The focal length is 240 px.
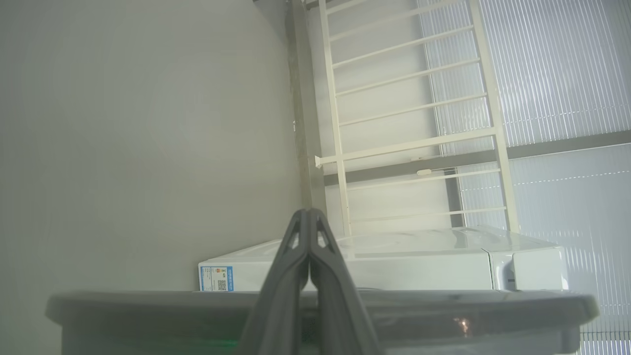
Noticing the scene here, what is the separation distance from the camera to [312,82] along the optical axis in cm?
136.4

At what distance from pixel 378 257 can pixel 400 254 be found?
0.042m

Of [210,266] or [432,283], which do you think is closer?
[432,283]

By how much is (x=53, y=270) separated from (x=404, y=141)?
1.191 m

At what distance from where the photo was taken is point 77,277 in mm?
396

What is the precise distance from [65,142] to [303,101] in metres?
1.081

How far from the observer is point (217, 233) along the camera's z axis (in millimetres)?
728

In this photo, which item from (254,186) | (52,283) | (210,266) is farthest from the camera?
(254,186)

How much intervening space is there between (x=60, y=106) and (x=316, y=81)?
113.2 cm

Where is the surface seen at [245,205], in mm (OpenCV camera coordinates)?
(-254, 119, 871)

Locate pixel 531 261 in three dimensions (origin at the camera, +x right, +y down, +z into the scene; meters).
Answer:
(0.365, 0.150, 0.391)

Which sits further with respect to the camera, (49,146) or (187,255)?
(187,255)

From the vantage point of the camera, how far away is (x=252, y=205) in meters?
0.911

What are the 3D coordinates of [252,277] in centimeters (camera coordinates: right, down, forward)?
(-14.3, 23.7, 54.1)

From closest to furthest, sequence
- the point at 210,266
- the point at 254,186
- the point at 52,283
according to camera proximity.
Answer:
the point at 52,283 → the point at 210,266 → the point at 254,186

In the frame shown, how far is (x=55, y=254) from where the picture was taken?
1.223 ft

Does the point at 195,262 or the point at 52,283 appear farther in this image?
the point at 195,262

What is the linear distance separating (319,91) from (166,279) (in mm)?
1123

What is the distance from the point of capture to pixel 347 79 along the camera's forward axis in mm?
1245

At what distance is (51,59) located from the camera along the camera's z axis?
1.296ft

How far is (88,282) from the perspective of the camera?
0.411 meters

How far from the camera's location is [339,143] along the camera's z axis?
122.9 centimetres

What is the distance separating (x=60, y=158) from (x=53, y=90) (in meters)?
0.120
